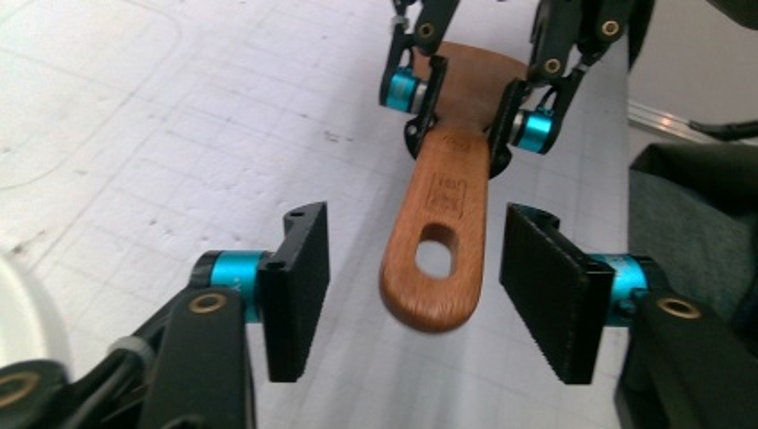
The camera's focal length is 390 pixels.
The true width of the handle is 2 centimeters.
